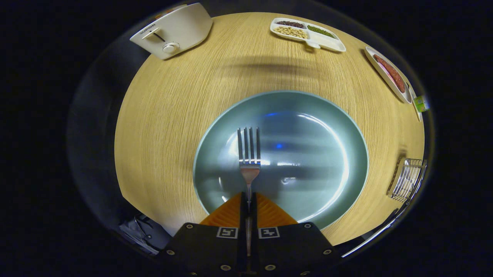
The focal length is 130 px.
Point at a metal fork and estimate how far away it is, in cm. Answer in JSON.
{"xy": [249, 164], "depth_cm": 14.1}
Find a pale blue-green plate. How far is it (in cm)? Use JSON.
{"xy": [310, 179], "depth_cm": 13.6}
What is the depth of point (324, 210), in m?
0.129
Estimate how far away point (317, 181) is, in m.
0.134
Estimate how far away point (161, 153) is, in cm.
17.3
